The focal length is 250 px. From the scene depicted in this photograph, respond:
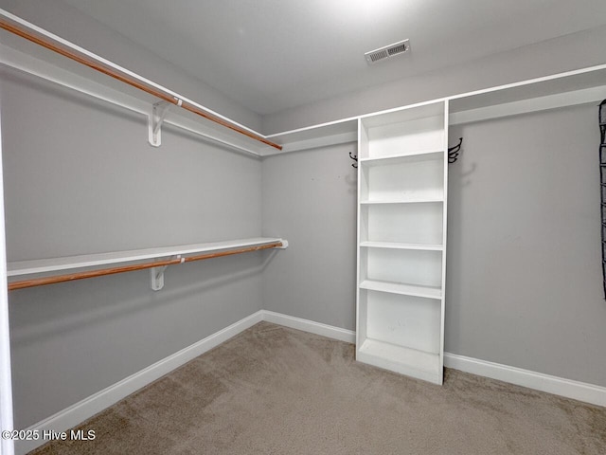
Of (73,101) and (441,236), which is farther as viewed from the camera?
(441,236)

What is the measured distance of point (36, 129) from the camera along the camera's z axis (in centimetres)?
135

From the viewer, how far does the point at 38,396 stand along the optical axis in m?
1.36

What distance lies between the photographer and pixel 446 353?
208 cm

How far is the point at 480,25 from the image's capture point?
1.60 m

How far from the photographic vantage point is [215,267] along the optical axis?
2.34 meters

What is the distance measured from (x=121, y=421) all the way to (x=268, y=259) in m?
1.74

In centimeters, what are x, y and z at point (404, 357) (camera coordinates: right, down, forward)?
(82, 105, 205)

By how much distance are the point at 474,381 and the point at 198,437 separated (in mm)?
1907

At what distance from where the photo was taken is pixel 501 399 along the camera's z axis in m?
1.70

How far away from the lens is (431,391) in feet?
5.82

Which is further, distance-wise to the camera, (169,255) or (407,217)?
(407,217)

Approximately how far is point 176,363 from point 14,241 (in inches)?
51.9

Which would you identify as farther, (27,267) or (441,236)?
(441,236)

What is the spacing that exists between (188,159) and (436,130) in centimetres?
203

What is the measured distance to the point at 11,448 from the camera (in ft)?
1.78

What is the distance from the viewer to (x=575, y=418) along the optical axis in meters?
1.53

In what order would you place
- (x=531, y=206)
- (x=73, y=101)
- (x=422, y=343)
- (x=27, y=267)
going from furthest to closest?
1. (x=422, y=343)
2. (x=531, y=206)
3. (x=73, y=101)
4. (x=27, y=267)

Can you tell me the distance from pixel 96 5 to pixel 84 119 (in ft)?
2.11

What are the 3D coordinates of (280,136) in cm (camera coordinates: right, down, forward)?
(-22, -89, 250)

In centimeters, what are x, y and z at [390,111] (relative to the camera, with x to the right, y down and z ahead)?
(66, -88, 192)

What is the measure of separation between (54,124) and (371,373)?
262 centimetres

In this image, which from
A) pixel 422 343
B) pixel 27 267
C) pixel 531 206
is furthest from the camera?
pixel 422 343
